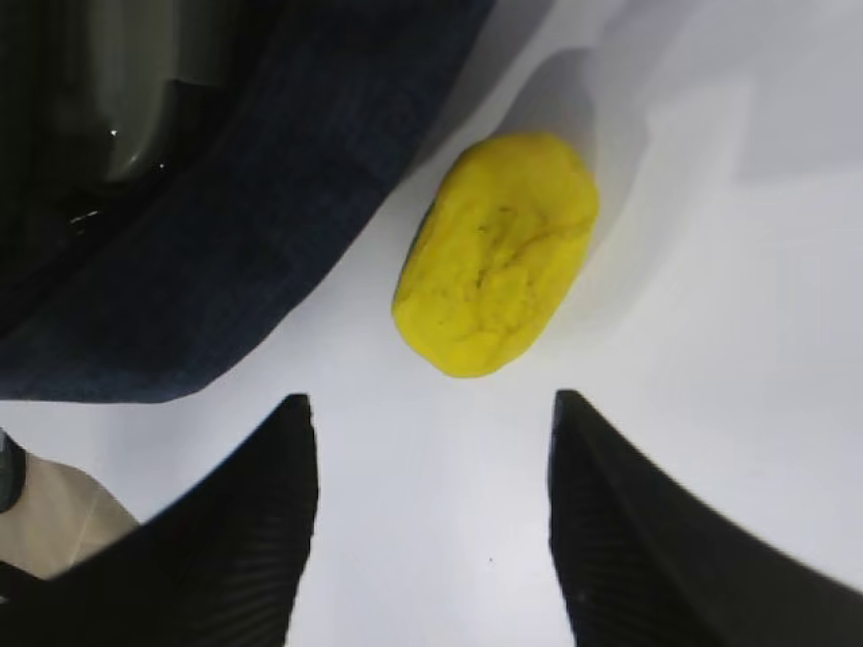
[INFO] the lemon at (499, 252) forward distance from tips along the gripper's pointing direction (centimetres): 8.2
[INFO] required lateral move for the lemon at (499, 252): right
